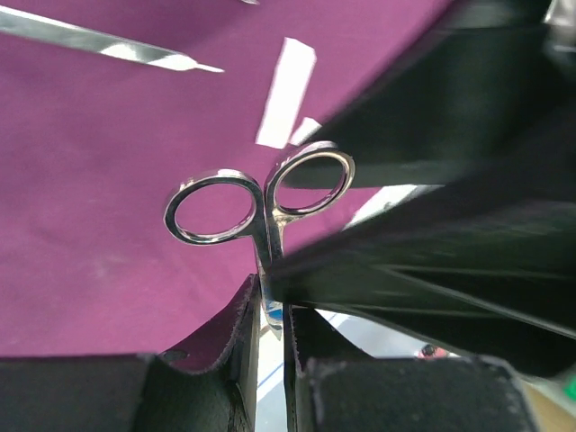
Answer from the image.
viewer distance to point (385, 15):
25.6 cm.
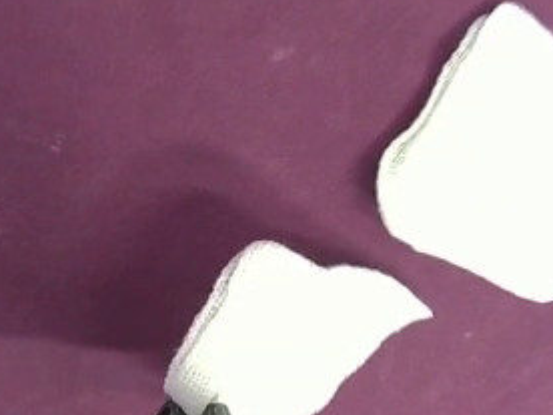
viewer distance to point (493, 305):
18.8 cm.
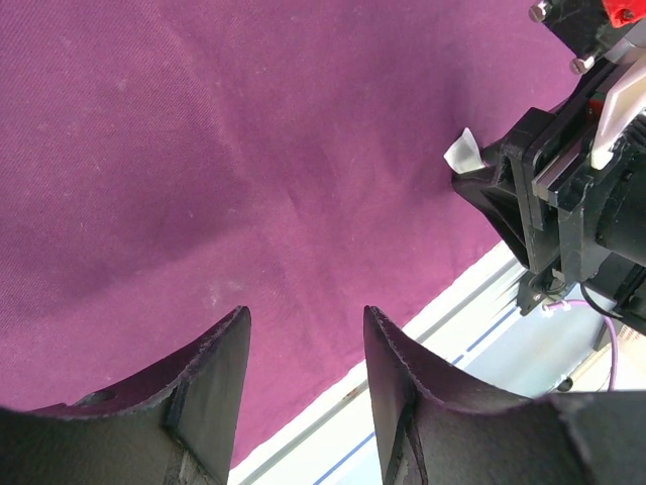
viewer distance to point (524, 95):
26.0 cm.
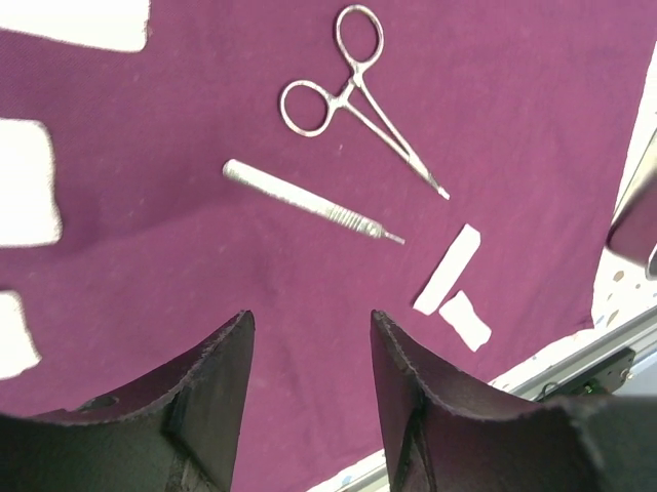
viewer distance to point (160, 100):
16.5 cm.
